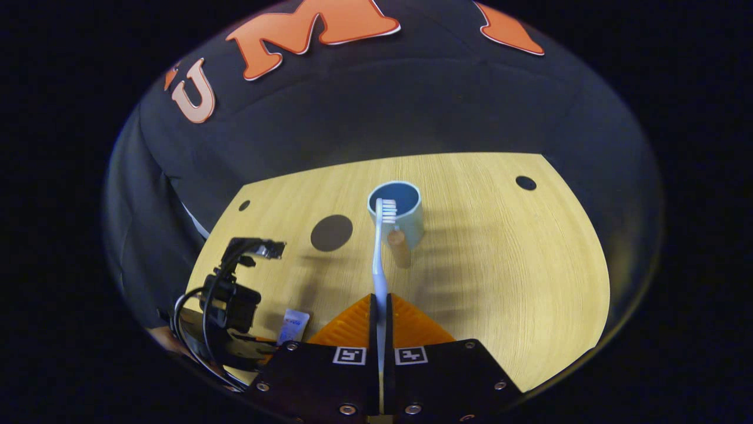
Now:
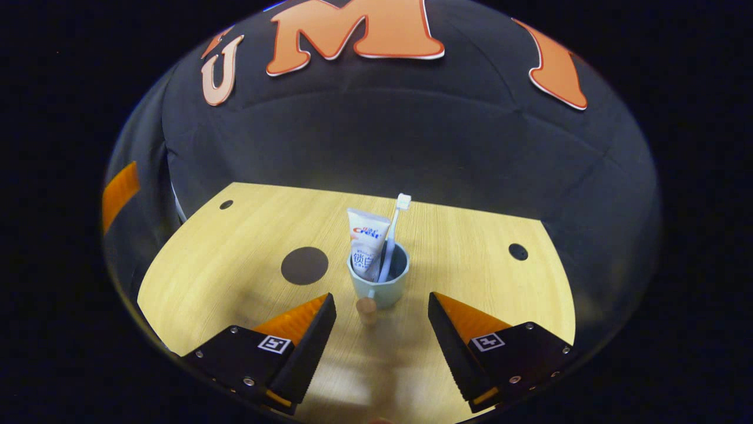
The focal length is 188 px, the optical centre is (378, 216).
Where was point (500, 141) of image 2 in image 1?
[476, 88]
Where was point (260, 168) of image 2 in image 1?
[265, 164]
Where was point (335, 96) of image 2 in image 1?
[316, 81]
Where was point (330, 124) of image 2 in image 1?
[320, 106]
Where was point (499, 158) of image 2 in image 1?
[480, 103]
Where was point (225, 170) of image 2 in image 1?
[233, 176]
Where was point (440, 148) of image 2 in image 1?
[425, 104]
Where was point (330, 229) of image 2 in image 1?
[346, 196]
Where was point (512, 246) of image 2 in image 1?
[518, 178]
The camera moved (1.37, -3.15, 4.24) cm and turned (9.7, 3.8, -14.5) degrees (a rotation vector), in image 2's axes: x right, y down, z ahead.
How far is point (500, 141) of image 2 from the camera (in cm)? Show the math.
Match in image 1: (476, 88)
Lens distortion: too large to triangulate
Estimated depth ≈ 29.0 cm
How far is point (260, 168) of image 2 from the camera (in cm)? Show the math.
Match in image 1: (265, 164)
Lens distortion: too large to triangulate
Estimated depth ≈ 53.9 cm
